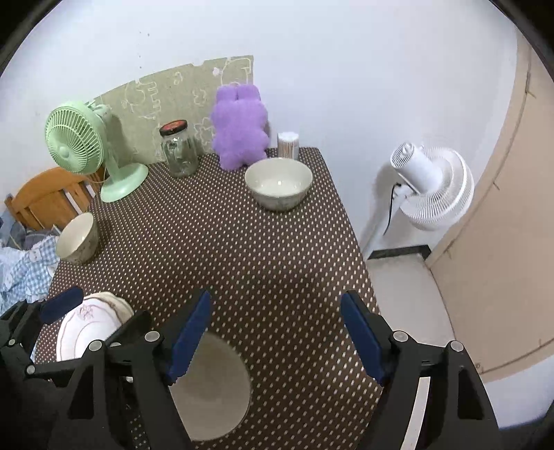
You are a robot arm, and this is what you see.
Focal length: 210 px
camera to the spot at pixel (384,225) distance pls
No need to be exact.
67 cm
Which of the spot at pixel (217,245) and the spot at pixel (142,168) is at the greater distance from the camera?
the spot at pixel (142,168)
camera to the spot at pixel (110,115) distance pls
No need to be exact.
42 cm
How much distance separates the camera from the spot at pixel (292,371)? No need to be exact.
23 cm
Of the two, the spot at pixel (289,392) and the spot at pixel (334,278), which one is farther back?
the spot at pixel (334,278)
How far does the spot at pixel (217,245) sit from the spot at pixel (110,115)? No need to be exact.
55 cm
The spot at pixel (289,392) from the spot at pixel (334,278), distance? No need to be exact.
18 cm
